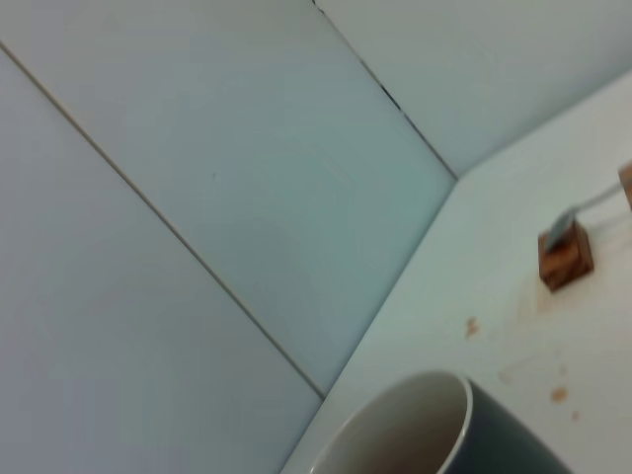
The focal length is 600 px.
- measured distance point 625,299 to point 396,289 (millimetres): 300
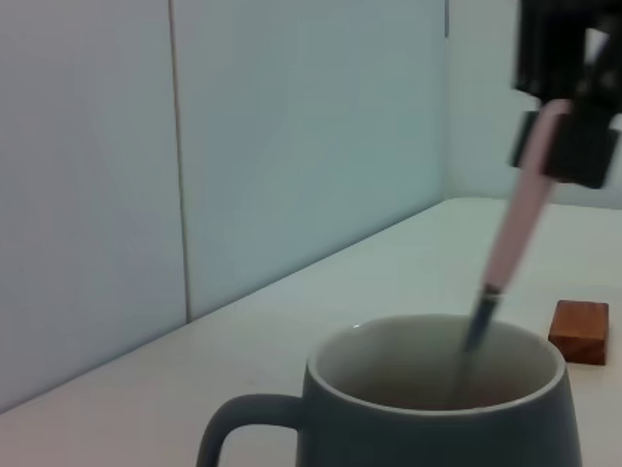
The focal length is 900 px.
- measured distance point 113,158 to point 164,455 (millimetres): 172
